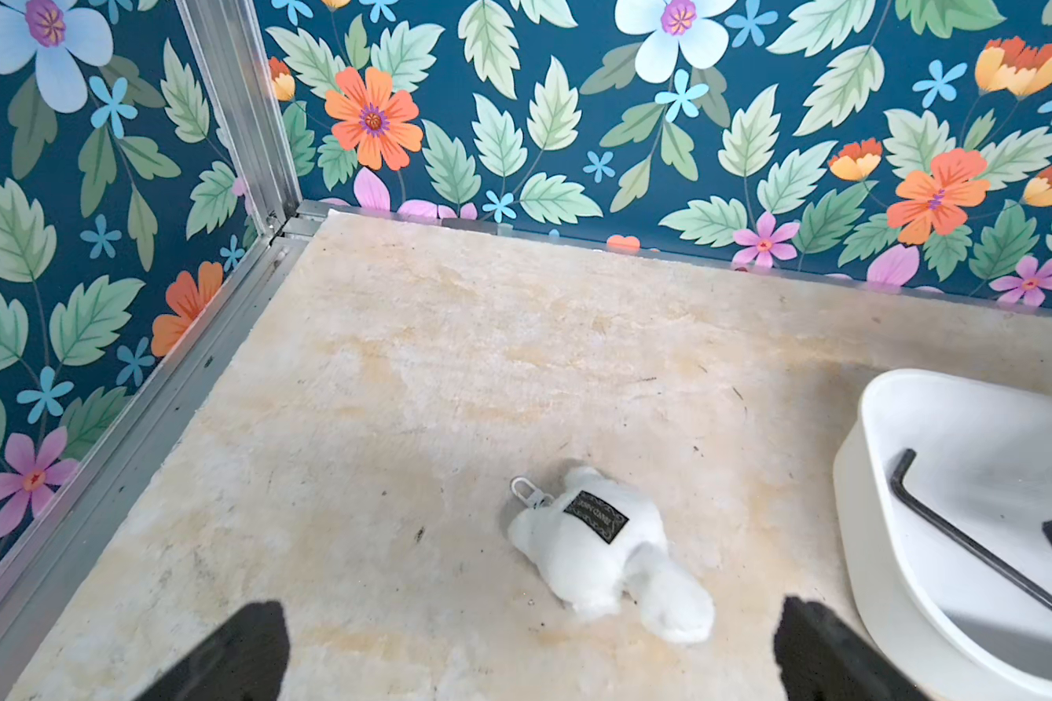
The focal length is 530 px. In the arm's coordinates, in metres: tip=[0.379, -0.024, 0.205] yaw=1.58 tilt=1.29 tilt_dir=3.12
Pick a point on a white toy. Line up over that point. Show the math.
White toy: pixel (596, 557)
Where the gripper would land: below the picture
Offset right in the picture ≈ 0.036 m
Offset up in the picture ≈ 0.080 m
Picture right, in the arm's axes = (cos(yaw), sin(yaw)) = (cos(1.58), sin(1.58)) = (-0.009, 1.000)
Picture up, in the arm's axes = (-sin(yaw), cos(yaw)) = (-1.000, -0.009)
Move = offset right × picture right + offset up × picture up = 0.036 × (-0.009, 1.000) + 0.080 × (-1.000, -0.009) = (-0.080, 0.035) m
Target = tip + move = (0.379, -0.024) + (-0.080, 0.035) = (0.299, 0.011) m
Distance to move = √((-0.080)² + 0.035²) = 0.087 m
Lined up before the move (within 0.02 m)? 0.087 ≥ 0.02, so no
